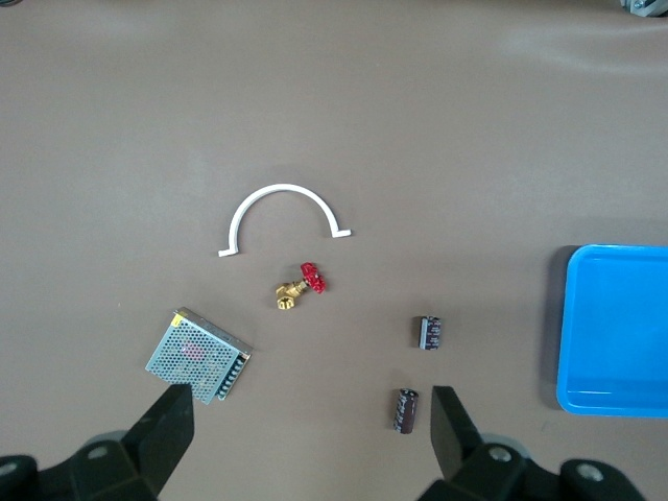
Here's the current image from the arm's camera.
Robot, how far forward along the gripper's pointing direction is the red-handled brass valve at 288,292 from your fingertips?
about 43.4 centimetres
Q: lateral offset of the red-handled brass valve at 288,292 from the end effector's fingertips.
left: 6.3 centimetres
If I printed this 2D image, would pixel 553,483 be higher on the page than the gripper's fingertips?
no
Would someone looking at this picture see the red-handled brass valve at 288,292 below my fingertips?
no
